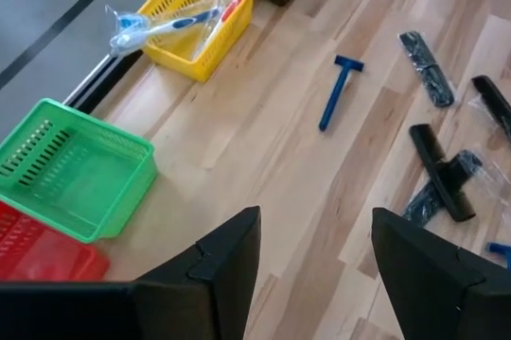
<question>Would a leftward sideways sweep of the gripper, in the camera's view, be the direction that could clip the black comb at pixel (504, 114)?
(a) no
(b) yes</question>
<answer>a</answer>
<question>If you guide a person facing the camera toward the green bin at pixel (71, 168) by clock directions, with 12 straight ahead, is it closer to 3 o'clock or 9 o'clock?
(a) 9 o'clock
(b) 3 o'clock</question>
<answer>b</answer>
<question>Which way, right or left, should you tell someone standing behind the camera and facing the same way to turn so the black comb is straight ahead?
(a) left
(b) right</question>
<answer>b</answer>
